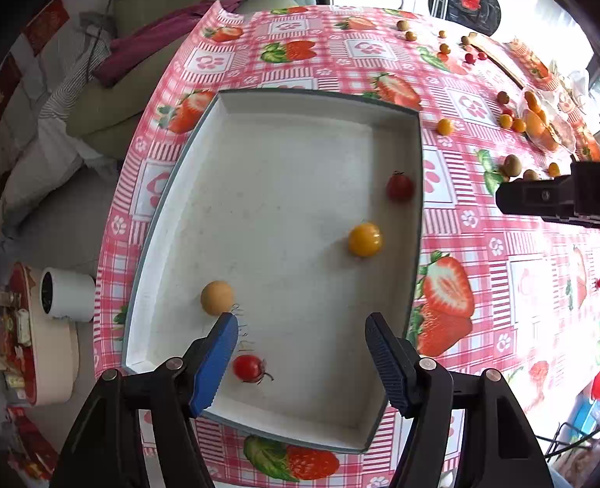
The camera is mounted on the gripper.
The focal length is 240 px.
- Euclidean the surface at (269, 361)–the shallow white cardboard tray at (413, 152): 21.8 centimeters
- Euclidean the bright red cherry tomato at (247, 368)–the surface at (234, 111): 26.3 centimeters
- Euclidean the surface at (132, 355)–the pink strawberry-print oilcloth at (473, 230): 33.7 centimeters
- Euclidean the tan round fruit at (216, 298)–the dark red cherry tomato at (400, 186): 17.0 centimeters
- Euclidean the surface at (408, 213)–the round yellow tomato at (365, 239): 5.0 centimeters
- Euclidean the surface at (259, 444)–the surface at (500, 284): 26.9 centimeters
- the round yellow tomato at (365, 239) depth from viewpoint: 17.4 centimeters
